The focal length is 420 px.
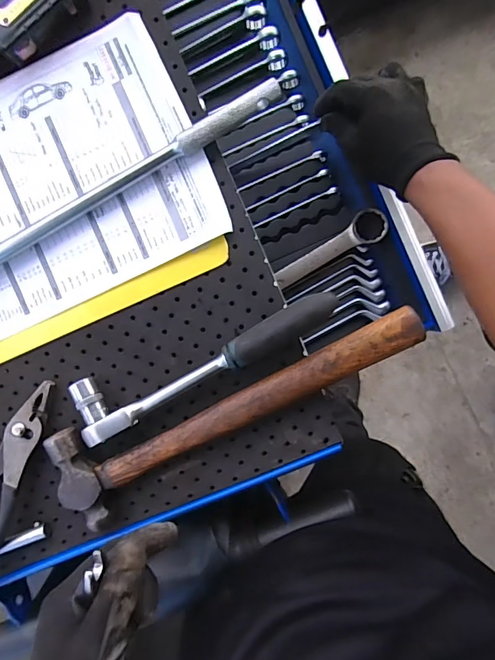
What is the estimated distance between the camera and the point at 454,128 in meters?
1.293

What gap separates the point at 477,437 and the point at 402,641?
1.200m

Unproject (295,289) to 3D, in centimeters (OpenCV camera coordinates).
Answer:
(6.0, -5.0, 52.3)

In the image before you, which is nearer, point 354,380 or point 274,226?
point 274,226

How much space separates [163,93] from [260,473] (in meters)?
0.347

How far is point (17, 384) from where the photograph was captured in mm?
393

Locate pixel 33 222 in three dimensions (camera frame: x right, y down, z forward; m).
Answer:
(-0.193, -0.097, 0.382)

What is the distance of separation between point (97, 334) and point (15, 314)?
0.253 feet

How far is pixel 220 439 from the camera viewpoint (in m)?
0.380

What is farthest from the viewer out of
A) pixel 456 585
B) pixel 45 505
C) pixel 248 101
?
pixel 45 505

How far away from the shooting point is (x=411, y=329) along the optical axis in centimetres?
34.5

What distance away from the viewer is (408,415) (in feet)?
4.199

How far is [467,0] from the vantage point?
1.182 metres

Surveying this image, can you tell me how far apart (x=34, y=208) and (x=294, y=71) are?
1.136ft

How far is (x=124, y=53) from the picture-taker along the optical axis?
37.2 cm

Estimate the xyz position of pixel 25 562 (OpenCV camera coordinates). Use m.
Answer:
(-0.207, 0.217, 0.396)

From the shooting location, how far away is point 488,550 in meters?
1.280

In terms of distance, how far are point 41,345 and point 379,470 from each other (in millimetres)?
430

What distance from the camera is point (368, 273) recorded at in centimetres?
52.1

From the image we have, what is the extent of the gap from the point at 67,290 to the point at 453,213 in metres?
0.347

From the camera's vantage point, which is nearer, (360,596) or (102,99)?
(360,596)

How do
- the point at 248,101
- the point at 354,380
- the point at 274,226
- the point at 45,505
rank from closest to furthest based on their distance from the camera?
1. the point at 248,101
2. the point at 45,505
3. the point at 274,226
4. the point at 354,380
